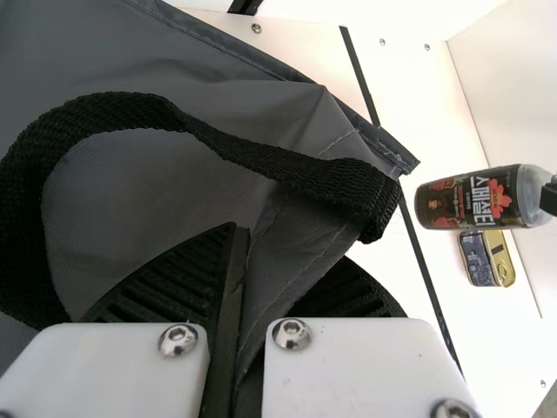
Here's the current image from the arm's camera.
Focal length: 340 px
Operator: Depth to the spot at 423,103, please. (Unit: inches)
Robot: 23.6 inches
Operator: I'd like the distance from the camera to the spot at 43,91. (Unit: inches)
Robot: 10.4 inches
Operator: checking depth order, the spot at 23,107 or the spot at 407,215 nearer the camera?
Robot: the spot at 23,107
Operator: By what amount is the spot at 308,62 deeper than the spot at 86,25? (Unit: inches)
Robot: 7.2 inches
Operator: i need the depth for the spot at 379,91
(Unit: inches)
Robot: 21.2 inches
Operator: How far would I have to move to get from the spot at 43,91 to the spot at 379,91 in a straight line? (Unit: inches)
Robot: 17.7 inches
